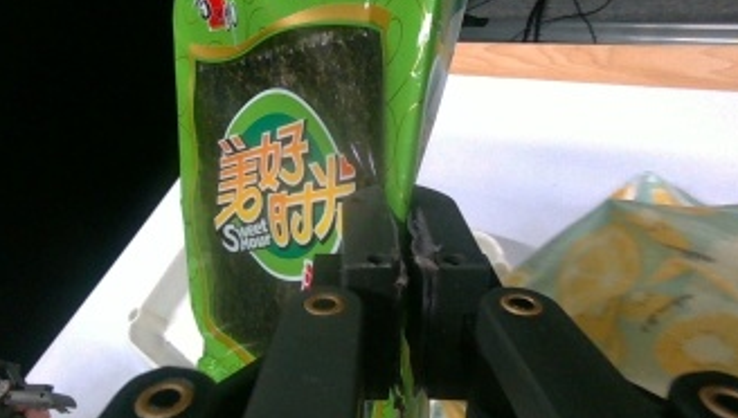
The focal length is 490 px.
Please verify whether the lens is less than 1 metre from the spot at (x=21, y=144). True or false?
True.
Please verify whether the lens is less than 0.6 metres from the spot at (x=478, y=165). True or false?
True.
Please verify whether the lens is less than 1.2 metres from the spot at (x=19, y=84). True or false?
True.
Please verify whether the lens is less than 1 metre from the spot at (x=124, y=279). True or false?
True.
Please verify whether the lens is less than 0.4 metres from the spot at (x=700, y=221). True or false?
True.
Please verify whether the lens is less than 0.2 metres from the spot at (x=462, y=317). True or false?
True.
